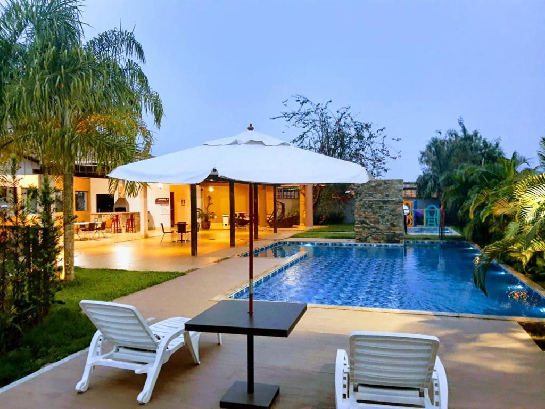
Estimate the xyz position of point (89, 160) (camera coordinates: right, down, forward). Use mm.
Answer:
(-3496, -850, 8688)

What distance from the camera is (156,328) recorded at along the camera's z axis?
15.4 ft

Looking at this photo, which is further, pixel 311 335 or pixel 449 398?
pixel 311 335

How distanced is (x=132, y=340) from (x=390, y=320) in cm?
367

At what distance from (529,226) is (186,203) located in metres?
18.6

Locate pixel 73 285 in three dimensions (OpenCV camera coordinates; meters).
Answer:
(-3.77, 1.54, 8.62)

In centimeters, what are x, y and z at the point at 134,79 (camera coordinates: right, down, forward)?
(-299, -272, 984)

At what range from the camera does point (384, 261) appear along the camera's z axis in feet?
44.1

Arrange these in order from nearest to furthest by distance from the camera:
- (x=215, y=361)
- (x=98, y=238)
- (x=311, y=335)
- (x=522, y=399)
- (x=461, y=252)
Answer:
(x=522, y=399) → (x=215, y=361) → (x=311, y=335) → (x=461, y=252) → (x=98, y=238)

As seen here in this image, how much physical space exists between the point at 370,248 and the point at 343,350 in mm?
13035

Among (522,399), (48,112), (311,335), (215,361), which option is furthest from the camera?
(48,112)

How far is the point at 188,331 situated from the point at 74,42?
6896 millimetres

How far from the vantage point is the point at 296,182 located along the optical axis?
3.68 m

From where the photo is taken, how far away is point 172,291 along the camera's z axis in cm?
821

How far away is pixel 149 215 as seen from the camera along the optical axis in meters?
23.4

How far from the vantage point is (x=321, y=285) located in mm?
9781

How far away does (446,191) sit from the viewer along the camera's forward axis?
1717 centimetres

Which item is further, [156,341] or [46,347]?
[46,347]

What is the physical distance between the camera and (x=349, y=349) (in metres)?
3.19

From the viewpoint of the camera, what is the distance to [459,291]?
367 inches

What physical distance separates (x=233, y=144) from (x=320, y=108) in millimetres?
24285

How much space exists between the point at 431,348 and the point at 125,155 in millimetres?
6801

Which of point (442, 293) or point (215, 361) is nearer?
point (215, 361)
